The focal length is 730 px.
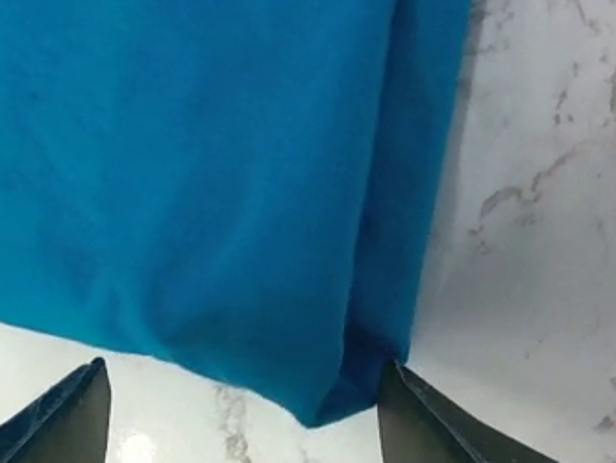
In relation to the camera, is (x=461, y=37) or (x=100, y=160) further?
(x=100, y=160)

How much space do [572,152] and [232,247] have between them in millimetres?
69

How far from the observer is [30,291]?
0.605 feet

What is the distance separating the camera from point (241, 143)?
149 mm

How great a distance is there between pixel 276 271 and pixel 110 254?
0.04 meters

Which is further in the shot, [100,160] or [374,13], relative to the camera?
[100,160]

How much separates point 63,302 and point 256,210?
2.53 inches

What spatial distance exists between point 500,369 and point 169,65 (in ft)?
0.31

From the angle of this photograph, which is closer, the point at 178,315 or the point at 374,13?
the point at 374,13

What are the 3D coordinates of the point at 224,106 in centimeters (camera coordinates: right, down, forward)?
(-1.7, -2.6, 15.0)

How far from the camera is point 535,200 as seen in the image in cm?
14.4

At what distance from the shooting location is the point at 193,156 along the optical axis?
0.509 ft

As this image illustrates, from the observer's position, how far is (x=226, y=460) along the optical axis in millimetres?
193

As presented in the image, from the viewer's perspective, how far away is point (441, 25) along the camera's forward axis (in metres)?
0.14

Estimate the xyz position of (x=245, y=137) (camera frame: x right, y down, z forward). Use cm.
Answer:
(-1.3, -1.9, 14.9)

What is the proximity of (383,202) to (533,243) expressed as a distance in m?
0.03

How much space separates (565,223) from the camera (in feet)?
0.47

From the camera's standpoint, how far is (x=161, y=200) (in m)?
0.16

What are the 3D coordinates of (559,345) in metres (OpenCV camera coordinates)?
(0.050, 0.023, 0.148)

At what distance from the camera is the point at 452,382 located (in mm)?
160
